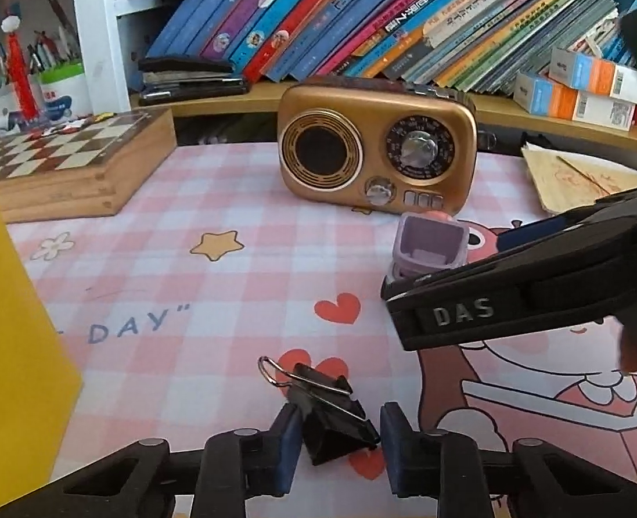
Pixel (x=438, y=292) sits 5.0 in from the camera.
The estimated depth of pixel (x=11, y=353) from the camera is 5.3 in.
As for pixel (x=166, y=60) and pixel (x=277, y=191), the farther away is pixel (x=166, y=60).
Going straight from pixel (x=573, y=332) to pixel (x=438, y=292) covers 5.4 in.
